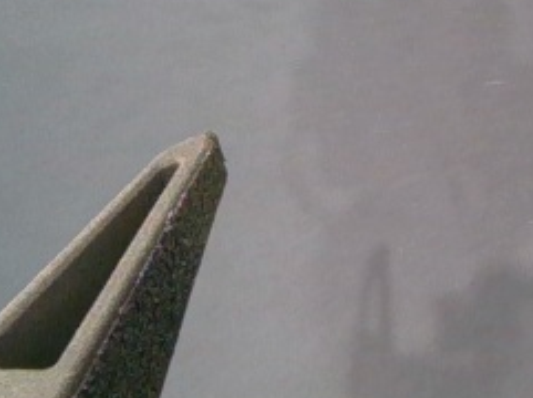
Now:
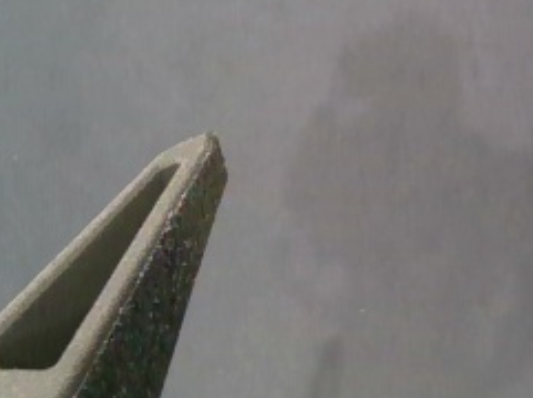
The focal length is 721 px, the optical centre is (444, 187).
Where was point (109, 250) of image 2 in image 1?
on the gripper
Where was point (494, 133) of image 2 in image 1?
[493, 270]
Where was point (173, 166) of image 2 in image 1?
on the gripper
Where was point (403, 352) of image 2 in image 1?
out of view
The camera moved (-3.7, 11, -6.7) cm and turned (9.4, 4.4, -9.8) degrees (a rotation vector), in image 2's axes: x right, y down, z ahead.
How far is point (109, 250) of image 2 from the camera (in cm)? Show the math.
Match in image 1: it moves with the camera, so can't triangulate
Depth ≈ 9.7 cm
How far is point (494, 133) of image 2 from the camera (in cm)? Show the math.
Match in image 1: (493, 270)
Lens distortion: small
With the camera's turn undone = (493, 270) rotated by (-9.4, -4.4, 9.8) degrees = (413, 395)
Disparity in y = 395 - 133 = 262 px
Pixels from centre = 395 - 187 = 208 px
Depth = (focal length × move down - pixels from centre × move ahead) / disparity = (721 × 11 - 208 × (-6.7)) / 262 = (7931 - (-1393.6)) / 262 = 9324.6 / 262 = 35.6 cm
